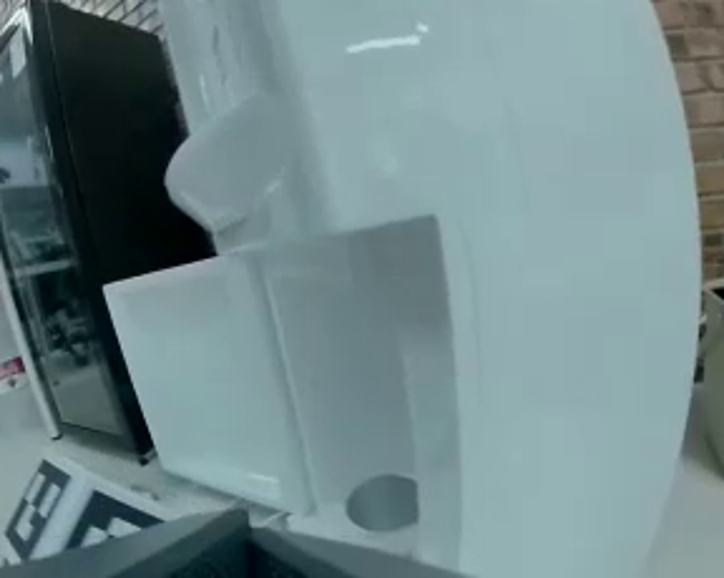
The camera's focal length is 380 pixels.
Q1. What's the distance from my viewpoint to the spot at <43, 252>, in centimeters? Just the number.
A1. 60

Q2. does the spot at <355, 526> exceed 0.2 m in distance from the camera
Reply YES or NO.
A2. YES.

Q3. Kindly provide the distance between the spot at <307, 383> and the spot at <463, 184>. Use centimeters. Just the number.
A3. 29

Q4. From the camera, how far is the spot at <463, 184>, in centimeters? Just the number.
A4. 13

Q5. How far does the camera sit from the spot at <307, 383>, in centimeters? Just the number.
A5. 38

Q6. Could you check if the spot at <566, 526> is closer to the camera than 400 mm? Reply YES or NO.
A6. YES.

